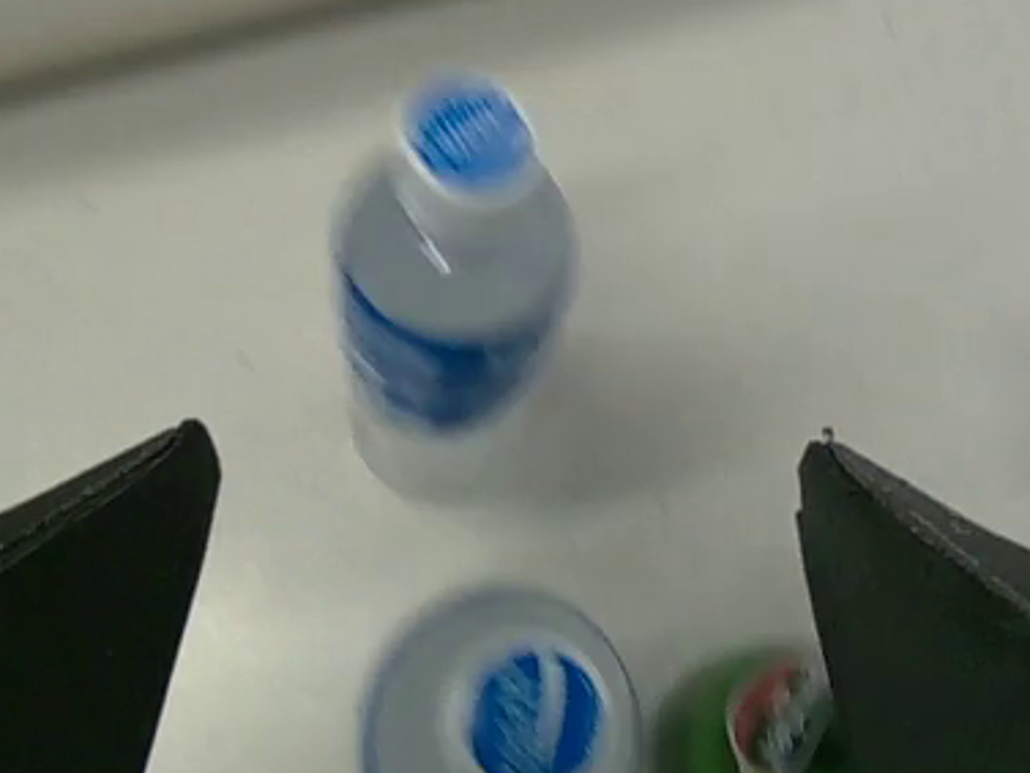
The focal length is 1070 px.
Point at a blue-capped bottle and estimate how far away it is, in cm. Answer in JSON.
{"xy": [454, 230], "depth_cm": 23.6}
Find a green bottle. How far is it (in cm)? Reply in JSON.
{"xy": [752, 763], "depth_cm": 28.4}
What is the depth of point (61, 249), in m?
0.420
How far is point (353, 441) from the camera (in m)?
0.408
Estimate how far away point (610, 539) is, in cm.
40.9
